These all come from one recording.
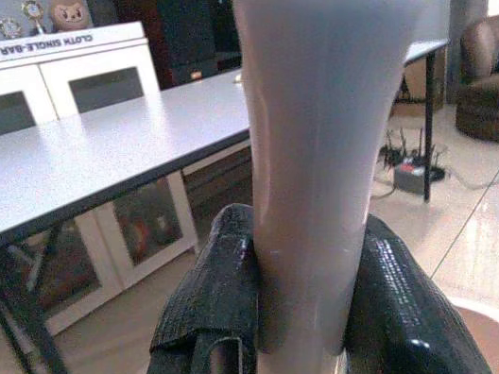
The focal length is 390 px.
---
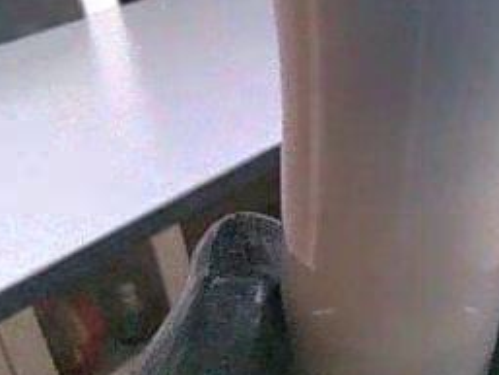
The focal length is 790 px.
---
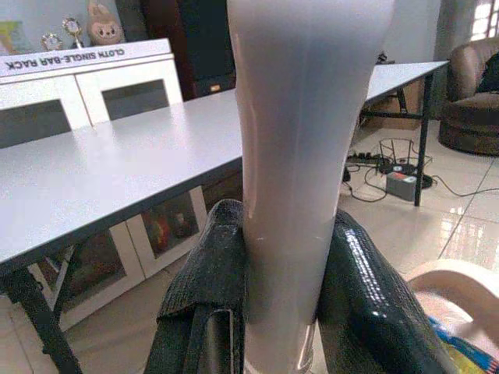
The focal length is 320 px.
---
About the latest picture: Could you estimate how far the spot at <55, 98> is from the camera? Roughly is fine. about 88cm
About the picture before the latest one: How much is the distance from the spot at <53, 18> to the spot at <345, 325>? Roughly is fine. about 108cm
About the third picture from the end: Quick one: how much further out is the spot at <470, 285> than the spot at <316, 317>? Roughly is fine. about 97cm
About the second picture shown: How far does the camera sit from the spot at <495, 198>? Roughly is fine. about 6cm
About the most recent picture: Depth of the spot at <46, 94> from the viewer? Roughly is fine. about 87cm
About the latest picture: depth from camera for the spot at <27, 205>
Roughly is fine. about 43cm
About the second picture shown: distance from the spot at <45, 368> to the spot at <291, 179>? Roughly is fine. about 116cm
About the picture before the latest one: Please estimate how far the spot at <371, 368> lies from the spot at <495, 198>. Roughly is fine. about 2cm
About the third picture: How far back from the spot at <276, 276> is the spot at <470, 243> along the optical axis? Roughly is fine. about 107cm
